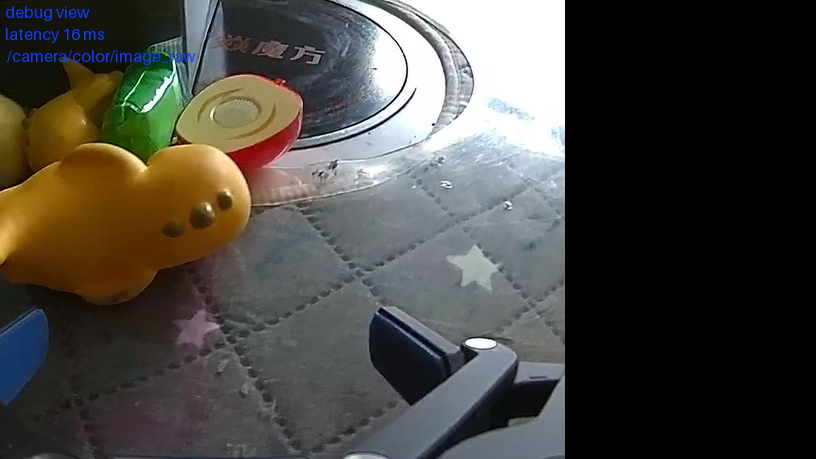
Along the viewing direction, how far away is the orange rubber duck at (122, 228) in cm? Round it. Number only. 17
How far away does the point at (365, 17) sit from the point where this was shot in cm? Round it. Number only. 39
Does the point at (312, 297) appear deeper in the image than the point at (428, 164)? No
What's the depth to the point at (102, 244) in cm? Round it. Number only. 17
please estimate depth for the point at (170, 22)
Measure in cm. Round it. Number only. 24
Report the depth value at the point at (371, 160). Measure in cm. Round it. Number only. 26
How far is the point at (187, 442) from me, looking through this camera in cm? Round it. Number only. 15
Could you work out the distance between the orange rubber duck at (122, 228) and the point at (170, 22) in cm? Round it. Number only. 12
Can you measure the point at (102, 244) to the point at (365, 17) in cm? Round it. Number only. 31
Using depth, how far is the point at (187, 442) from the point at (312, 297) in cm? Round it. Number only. 7
